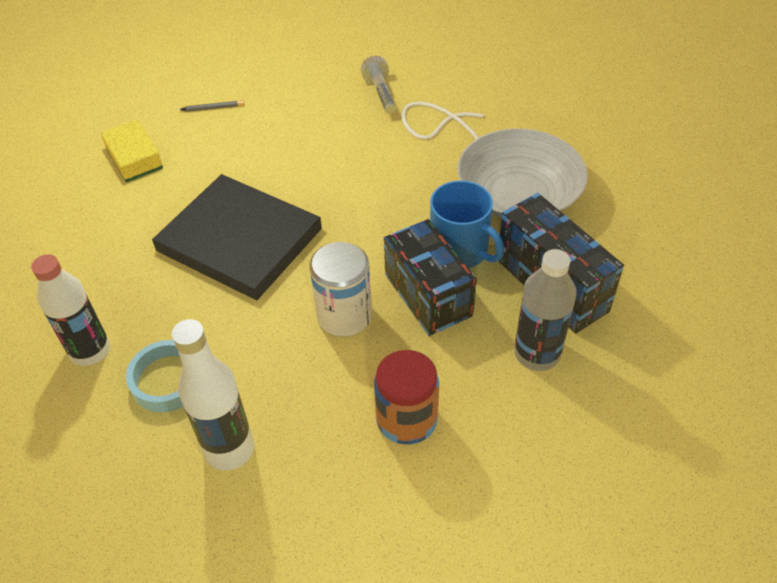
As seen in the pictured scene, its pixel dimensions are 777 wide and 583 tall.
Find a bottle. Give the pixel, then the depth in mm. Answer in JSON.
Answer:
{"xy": [545, 313], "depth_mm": 938}

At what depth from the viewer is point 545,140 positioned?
1.245m

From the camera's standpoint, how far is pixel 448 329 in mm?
1074

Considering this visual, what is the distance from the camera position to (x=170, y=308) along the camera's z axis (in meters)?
1.106

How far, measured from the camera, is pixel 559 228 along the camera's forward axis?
105.1 cm

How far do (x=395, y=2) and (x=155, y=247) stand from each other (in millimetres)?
727

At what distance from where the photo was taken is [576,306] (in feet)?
3.379

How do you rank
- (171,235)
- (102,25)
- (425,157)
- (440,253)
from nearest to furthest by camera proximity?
1. (440,253)
2. (171,235)
3. (425,157)
4. (102,25)

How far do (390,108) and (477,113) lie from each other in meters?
0.145

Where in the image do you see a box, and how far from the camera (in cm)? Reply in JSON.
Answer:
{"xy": [238, 235], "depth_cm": 115.4}

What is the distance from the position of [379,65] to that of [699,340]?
0.693 meters

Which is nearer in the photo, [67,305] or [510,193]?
[67,305]

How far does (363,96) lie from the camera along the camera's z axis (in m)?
1.390

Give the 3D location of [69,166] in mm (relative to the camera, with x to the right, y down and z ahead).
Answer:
(-506, -198, 1293)

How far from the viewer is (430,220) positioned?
1112 millimetres

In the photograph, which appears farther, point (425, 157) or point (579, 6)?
point (579, 6)

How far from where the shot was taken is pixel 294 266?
1.149 m

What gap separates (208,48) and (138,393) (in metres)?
0.753

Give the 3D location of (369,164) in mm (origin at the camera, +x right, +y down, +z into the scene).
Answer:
(-30, -200, 1281)
